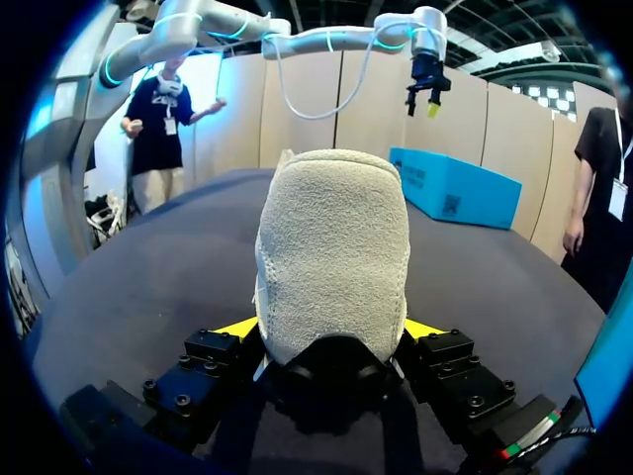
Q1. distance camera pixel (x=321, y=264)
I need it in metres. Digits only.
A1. 0.085

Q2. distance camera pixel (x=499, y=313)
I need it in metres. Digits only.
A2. 0.162

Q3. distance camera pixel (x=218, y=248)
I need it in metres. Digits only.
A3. 0.238

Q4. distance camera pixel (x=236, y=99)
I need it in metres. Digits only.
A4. 1.476

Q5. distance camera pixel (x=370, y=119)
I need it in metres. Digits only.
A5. 1.481

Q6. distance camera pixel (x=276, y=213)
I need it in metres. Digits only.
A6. 0.087

